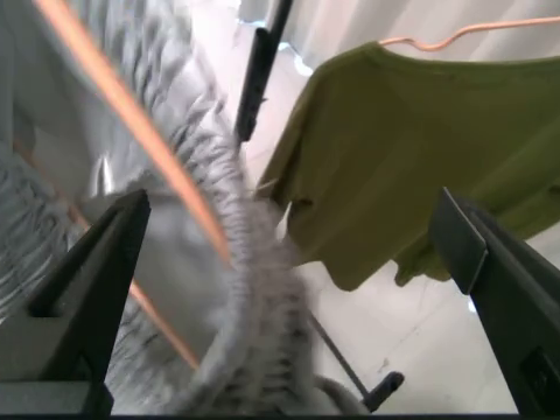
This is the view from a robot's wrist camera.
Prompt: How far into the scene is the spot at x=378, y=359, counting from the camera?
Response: 46.5 in

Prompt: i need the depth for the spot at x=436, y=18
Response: 43.0 in

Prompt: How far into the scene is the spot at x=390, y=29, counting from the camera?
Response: 48.5 in

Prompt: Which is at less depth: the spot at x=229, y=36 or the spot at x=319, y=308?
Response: The spot at x=319, y=308

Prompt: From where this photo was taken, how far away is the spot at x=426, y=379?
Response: 47.0 in

